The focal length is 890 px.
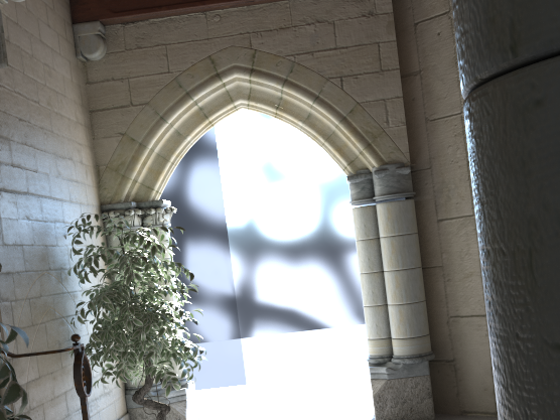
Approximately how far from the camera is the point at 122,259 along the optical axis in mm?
5002

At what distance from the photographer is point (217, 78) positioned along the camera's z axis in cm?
615

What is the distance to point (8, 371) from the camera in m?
1.79

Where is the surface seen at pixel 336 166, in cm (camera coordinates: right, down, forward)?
(50, -38, 794)

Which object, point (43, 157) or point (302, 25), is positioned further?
point (302, 25)

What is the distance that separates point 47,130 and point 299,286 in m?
3.27

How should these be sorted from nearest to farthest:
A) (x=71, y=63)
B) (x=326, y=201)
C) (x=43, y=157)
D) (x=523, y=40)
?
(x=523, y=40) < (x=43, y=157) < (x=71, y=63) < (x=326, y=201)

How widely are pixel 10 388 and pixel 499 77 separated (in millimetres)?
1500

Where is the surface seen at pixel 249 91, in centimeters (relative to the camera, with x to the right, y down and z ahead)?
(-21, -82, 629)

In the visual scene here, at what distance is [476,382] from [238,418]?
206cm

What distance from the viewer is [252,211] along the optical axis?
7.97 m

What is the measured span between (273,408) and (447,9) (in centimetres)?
344

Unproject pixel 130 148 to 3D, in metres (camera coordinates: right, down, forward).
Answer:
(-1.02, -0.41, 6.18)

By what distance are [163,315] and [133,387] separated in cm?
141

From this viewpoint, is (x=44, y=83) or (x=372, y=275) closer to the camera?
(x=44, y=83)

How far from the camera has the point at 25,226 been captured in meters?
4.65

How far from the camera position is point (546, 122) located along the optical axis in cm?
43

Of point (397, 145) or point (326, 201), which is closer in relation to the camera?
point (397, 145)

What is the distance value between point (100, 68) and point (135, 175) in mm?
754

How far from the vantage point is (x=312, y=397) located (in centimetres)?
765

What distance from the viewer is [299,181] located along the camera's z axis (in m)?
7.96

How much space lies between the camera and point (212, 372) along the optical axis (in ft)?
39.9

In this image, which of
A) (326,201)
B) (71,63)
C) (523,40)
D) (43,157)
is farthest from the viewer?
(326,201)
